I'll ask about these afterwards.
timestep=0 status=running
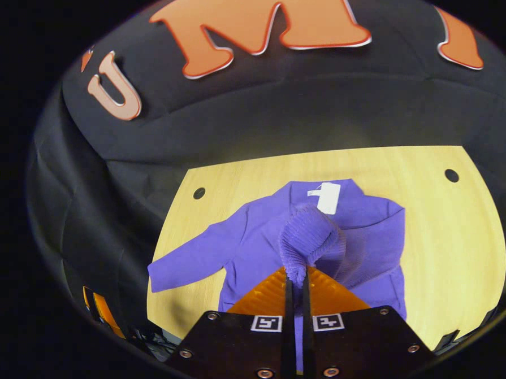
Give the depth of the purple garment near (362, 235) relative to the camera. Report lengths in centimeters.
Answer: 33.8cm.
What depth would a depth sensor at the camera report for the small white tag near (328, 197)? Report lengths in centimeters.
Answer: 43.1cm.
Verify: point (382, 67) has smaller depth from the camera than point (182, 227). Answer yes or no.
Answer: Yes.
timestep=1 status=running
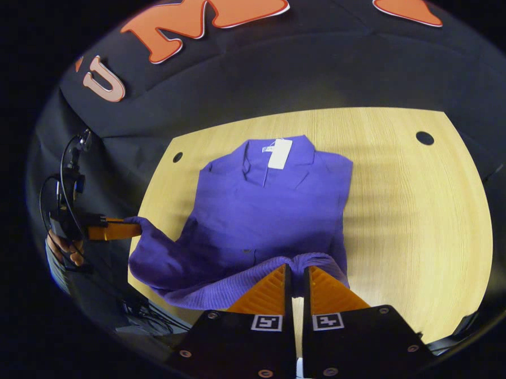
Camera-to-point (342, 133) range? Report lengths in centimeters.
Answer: 42.1cm.
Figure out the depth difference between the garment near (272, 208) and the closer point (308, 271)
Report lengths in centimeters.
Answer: 26.8cm.
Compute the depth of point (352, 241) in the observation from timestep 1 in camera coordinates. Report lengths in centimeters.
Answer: 29.4cm.
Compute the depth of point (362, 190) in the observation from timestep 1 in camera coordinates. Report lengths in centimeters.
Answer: 32.9cm.
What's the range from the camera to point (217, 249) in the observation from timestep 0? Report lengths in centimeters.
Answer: 46.8cm.
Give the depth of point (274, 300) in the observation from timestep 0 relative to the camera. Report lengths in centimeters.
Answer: 8.8cm.
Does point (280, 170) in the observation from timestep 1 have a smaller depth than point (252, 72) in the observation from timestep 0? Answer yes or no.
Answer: No.
